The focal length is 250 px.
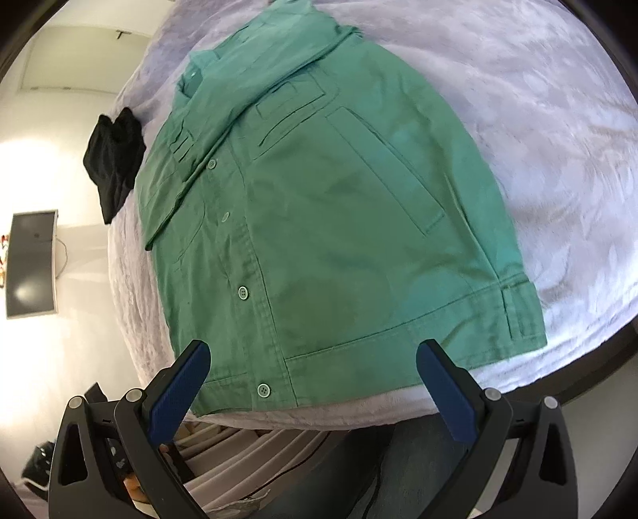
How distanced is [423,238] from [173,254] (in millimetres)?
390

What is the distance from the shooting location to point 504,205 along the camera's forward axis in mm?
117

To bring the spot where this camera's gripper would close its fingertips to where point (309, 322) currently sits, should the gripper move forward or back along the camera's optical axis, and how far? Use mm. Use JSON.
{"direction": "forward", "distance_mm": 84}

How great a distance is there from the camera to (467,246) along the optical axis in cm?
13.6

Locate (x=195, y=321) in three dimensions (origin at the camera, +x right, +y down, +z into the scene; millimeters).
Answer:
(-177, 74, 334)

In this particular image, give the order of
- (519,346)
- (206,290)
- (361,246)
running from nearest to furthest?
1. (519,346)
2. (361,246)
3. (206,290)

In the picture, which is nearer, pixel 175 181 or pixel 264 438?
pixel 175 181

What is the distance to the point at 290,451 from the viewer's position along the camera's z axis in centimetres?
80.0

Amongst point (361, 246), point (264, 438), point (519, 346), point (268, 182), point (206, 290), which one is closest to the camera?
point (519, 346)

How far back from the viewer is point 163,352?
1.564 feet

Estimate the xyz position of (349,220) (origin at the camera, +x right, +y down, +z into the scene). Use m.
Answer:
(0.027, -0.041, 0.192)

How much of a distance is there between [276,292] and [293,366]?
0.07m

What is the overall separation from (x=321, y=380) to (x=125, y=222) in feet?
2.56

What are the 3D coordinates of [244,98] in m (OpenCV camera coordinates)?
(-0.092, -0.227, 0.258)

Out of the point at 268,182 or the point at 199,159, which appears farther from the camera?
the point at 199,159

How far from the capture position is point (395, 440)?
276mm

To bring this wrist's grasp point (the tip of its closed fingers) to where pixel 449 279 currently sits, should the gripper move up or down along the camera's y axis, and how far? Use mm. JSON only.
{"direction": "up", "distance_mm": 32}

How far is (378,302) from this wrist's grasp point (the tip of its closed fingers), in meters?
0.07

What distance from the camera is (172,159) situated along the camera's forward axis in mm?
388

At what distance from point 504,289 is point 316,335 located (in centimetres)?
15.2

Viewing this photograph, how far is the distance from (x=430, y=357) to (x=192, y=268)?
1.124ft

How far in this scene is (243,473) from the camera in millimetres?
677

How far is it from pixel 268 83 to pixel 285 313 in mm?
274

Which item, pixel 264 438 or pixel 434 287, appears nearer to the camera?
pixel 434 287

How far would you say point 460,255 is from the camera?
0.14 metres

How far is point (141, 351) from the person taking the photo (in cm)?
56.3

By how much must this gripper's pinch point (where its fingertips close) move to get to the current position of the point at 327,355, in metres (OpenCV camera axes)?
(0.010, 0.033, 0.070)
